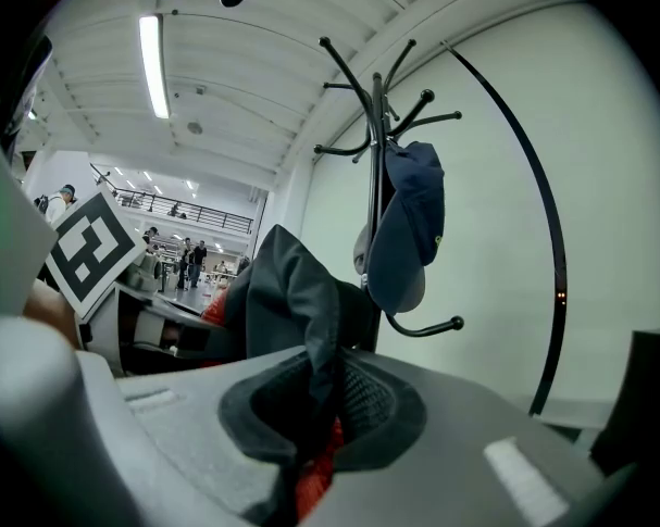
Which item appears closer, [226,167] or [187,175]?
[226,167]

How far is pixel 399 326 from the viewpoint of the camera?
0.22 meters

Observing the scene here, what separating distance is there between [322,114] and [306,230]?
3.910 feet

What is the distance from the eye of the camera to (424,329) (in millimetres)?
208

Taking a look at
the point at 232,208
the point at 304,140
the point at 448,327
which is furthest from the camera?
the point at 232,208

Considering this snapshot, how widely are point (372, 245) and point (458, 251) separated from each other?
0.46 metres

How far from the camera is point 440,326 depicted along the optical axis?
202mm

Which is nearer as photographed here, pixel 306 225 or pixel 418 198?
pixel 418 198

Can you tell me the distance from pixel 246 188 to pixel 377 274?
6150mm

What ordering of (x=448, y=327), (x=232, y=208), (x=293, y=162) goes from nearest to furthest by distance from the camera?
(x=448, y=327) → (x=293, y=162) → (x=232, y=208)

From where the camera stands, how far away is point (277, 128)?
172.1 cm

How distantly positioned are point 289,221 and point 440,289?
5.210 ft

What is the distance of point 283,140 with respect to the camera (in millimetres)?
1929

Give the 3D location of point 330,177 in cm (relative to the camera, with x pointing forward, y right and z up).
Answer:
(140.2, 0.2, 78.7)

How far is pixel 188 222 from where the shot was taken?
200.38 inches

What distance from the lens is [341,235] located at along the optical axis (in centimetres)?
104.7

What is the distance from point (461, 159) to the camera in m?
0.45

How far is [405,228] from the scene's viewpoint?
16.5 cm

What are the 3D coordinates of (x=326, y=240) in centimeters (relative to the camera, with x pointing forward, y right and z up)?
(120.4, -2.4, 16.9)

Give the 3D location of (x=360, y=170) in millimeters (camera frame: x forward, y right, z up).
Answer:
(1014, 207, 632)

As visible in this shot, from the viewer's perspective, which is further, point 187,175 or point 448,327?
point 187,175

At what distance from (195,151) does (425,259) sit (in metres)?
3.53

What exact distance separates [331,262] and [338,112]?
1.42 metres
